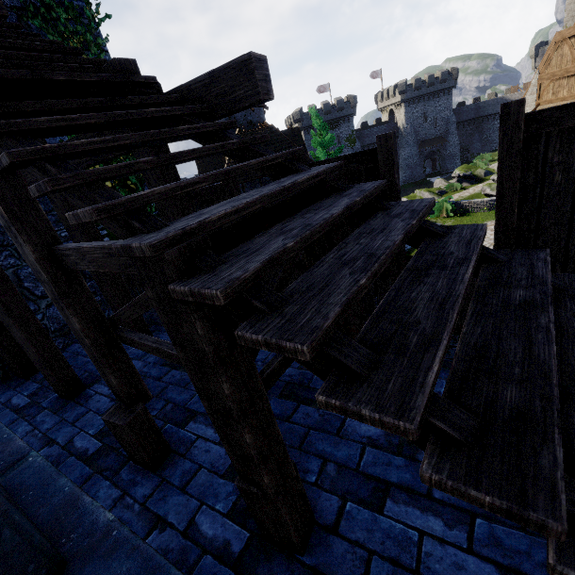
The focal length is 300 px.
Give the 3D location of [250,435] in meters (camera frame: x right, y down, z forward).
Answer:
(-0.22, 0.87, 1.76)

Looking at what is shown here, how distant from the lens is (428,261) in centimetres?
177

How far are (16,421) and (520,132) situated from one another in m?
7.46

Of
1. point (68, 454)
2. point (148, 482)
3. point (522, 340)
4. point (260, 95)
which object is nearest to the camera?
point (522, 340)

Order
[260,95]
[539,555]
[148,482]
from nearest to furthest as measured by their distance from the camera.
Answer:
[539,555] → [260,95] → [148,482]

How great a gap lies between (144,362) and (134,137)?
4.48 meters

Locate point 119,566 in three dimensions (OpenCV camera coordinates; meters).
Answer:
(-0.92, 1.52, 1.62)

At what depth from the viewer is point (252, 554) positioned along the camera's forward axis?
2.44 metres

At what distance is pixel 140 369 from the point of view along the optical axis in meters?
5.33

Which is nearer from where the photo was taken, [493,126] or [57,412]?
[57,412]

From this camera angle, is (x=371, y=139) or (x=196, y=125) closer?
(x=196, y=125)

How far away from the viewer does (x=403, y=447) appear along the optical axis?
2933mm

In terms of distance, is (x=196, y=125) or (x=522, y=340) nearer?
(x=522, y=340)

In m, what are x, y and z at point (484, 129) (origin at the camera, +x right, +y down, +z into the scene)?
(39.70, -31.87, 61.35)

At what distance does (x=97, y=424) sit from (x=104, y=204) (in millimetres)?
4189

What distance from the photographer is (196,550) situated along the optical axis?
2.55 metres

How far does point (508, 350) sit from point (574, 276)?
1.14 metres

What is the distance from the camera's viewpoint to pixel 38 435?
445 cm

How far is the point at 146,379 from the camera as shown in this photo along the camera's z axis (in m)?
5.03

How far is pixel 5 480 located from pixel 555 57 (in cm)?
2446

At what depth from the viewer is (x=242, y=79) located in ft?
9.63

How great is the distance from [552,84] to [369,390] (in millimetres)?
23015

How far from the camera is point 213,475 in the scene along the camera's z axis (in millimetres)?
3142
